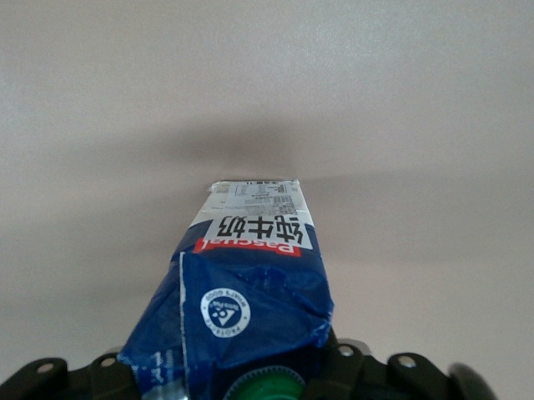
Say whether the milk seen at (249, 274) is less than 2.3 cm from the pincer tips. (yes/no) no
